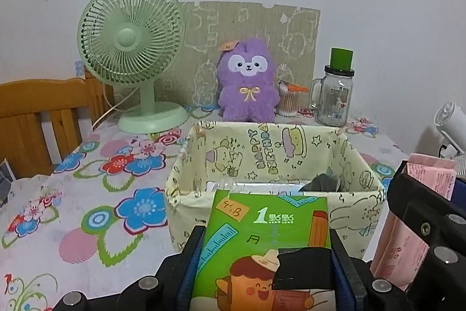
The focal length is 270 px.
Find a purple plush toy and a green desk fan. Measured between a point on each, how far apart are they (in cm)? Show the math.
Purple plush toy: at (249, 94), depth ~ 56.8 cm
Green desk fan: at (131, 34), depth ~ 38.5 cm
Offset across the image ~ 21.5 cm
Depth offset = 56.8 - 38.5 = 18.3 cm
Total distance = sqrt(offset across the image**2 + depth offset**2) = sqrt(21.5**2 + 18.3**2) = 28.2 cm
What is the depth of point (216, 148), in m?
0.34
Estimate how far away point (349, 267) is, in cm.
8.5
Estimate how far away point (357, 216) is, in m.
0.23
